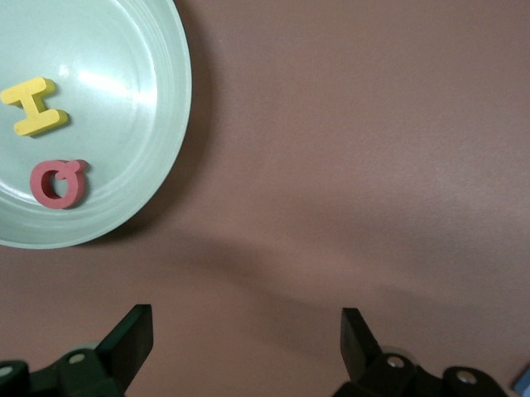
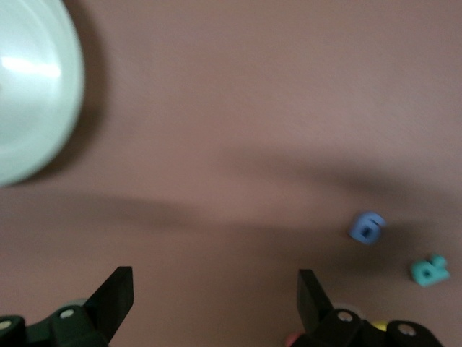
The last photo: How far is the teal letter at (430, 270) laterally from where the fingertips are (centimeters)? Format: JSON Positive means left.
{"left_cm": -22.4}
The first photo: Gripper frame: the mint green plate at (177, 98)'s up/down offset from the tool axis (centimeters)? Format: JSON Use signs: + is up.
{"up_cm": 12.0}
